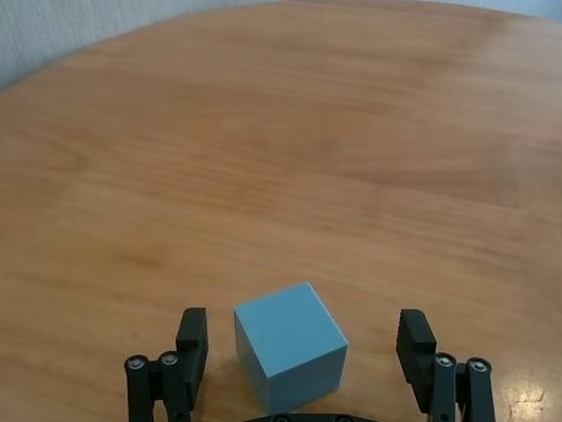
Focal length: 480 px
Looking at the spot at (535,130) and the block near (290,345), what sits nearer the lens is the block near (290,345).
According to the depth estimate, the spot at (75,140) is 12 inches from the camera.
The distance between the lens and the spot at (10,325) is 8 inches.
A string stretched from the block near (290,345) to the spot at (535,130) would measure 10 inches.
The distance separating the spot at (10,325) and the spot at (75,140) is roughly 5 inches.
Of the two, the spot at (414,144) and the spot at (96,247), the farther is the spot at (414,144).
